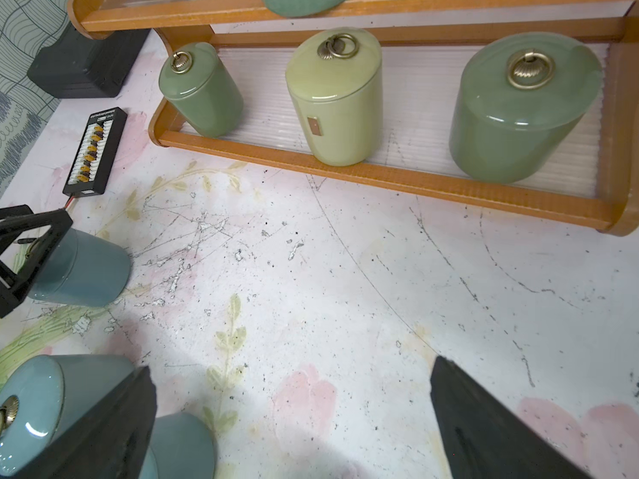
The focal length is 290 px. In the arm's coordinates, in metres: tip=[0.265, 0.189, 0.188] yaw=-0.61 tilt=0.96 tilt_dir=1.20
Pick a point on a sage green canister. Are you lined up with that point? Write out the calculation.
Sage green canister: pixel (533, 77)
Spot straight below the gripper: (356, 373)
Offset right in the image ≈ 0.132 m
Offset up in the image ≈ 0.151 m
Image right, in the arm's axes = (cos(yaw), sin(yaw)) = (cos(-0.61), sin(-0.61)) = (0.820, -0.573)
Image up, in the arm's axes = (-sin(yaw), cos(yaw)) = (0.573, 0.820)
Move = offset right × image right + offset up × image up = 0.132 × (0.820, -0.573) + 0.151 × (0.573, 0.820) = (0.195, 0.048) m
New position = tip + move = (0.265, 0.189) + (0.195, 0.048) = (0.460, 0.237) m
Length of the move = √(0.195² + 0.048²) = 0.201 m
Lined up (within 0.02 m)? 0.201 ≥ 0.02, so no
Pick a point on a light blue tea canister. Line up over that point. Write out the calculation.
Light blue tea canister: pixel (55, 387)
Spot straight below the gripper: (356, 373)
Offset right in the image ≈ -0.230 m
Offset up in the image ≈ -0.012 m
Image right, in the arm's axes = (cos(yaw), sin(yaw)) = (cos(-0.61), sin(-0.61)) = (0.820, -0.573)
Image up, in the arm's axes = (-sin(yaw), cos(yaw)) = (0.573, 0.820)
Move = offset right × image right + offset up × image up = -0.230 × (0.820, -0.573) + (-0.012) × (0.573, 0.820) = (-0.195, 0.122) m
New position = tip + move = (0.265, 0.189) + (-0.195, 0.122) = (0.070, 0.311) m
Length of the move = √((-0.195)² + 0.122²) = 0.230 m
Lined up before the move (within 0.02 m)? 0.230 ≥ 0.02, so no
